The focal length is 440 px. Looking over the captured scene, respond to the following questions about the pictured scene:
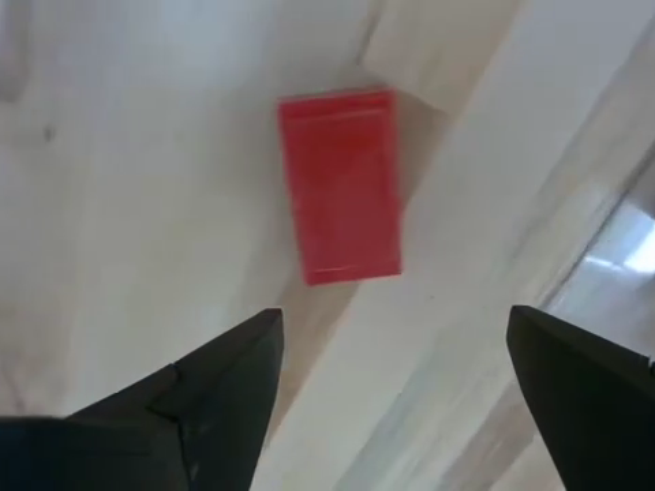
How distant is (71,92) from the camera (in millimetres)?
142

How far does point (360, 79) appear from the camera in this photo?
14.6 centimetres

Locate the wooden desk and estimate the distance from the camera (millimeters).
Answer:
(127, 205), 159 millimeters

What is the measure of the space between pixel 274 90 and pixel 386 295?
0.302 feet

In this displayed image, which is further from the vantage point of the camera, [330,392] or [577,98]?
[330,392]

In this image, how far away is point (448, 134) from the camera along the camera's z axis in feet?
0.513

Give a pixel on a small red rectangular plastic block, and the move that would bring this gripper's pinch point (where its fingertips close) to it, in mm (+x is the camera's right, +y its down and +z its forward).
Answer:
(340, 184), offset (-14, -40, 38)

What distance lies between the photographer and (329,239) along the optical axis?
154 mm

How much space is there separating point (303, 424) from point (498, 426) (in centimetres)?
10.5

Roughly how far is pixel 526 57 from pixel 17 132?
0.168 metres

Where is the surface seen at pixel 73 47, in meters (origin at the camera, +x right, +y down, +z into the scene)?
(-0.075, -0.059, 0.136)

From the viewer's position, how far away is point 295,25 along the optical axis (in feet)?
0.450

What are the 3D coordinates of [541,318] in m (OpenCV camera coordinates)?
(0.047, 0.016, 0.093)

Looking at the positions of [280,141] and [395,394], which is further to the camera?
[395,394]

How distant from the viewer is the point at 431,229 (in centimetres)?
17.3

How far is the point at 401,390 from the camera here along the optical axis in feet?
0.692

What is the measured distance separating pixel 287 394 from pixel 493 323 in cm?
10.1

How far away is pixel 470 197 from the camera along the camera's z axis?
16.8 centimetres
